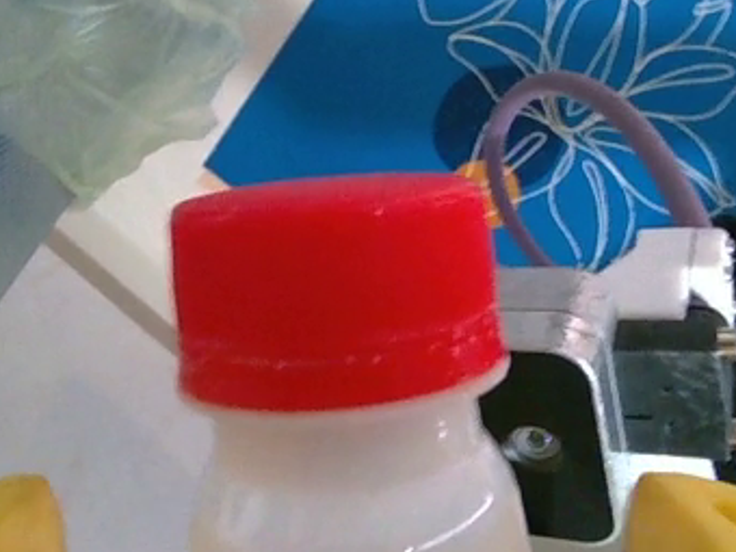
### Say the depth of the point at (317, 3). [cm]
Looks like 74.5 centimetres.

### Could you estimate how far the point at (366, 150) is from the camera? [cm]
74.8 centimetres from the camera.

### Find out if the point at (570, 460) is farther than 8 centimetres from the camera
Yes

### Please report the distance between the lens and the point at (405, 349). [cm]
Close to 7.2 centimetres.

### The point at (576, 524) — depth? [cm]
The point at (576, 524) sits about 15.0 centimetres away.

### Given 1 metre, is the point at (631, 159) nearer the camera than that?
Yes

